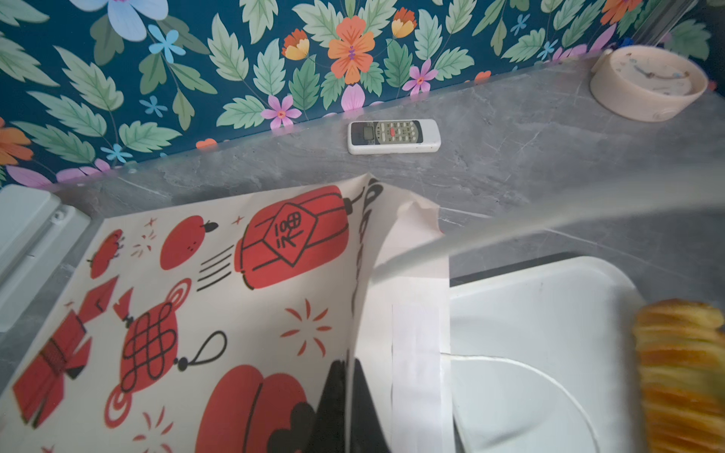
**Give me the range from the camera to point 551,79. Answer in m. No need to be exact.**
0.44 m

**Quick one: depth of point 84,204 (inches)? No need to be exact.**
14 in

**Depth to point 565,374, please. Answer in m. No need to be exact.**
0.23 m

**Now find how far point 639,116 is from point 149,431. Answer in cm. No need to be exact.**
65 cm

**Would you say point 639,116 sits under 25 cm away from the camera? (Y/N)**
N

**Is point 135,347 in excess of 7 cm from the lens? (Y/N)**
Y

